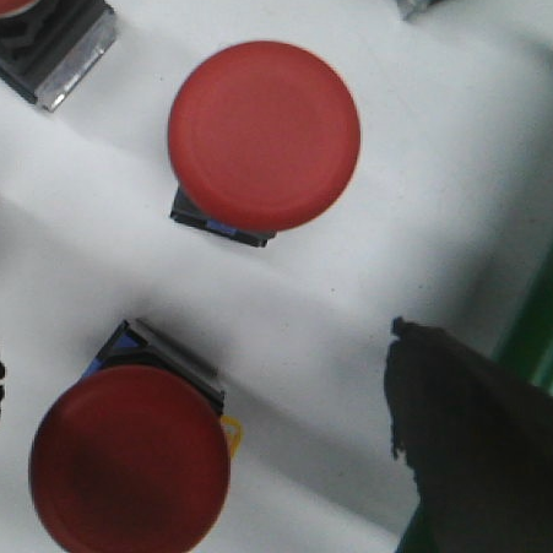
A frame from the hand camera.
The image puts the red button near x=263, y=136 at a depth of 11.7 centimetres.
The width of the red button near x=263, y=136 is 3.8 centimetres.
